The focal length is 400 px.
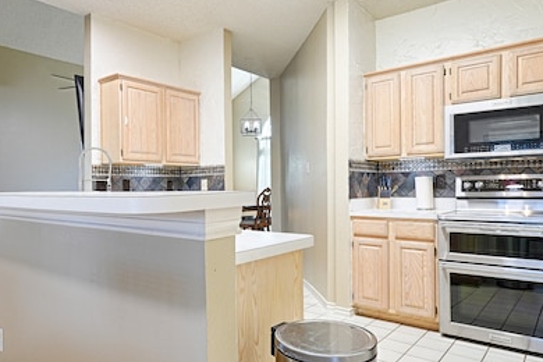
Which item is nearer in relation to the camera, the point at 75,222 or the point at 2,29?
the point at 75,222

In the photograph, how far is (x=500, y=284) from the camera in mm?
2694

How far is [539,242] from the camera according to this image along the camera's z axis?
2568 mm

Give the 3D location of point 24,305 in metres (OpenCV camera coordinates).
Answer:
(-1.12, 0.57, 1.80)

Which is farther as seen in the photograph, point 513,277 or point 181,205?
point 513,277

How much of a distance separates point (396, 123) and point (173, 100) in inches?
89.5

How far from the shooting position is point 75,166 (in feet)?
25.1

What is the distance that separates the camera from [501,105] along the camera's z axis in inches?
118

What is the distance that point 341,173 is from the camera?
362cm

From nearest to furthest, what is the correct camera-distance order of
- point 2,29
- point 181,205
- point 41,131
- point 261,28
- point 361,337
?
1. point 181,205
2. point 361,337
3. point 261,28
4. point 2,29
5. point 41,131

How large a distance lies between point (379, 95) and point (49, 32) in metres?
4.77

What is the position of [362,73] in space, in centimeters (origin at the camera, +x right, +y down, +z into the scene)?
(84, -98, 380)

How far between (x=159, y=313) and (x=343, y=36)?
3.13 meters

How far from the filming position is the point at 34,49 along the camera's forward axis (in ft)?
21.2

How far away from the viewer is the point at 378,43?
13.3 ft

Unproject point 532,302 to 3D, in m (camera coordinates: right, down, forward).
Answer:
(1.70, 0.80, 2.57)

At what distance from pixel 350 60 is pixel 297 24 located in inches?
37.9

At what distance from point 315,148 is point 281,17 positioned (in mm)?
1330

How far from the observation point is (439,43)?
3.70 metres

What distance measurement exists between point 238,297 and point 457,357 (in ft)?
6.56

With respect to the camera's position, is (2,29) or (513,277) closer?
(513,277)

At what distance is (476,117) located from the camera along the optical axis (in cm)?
312

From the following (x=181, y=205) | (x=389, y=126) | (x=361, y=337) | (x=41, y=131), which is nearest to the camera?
(x=181, y=205)
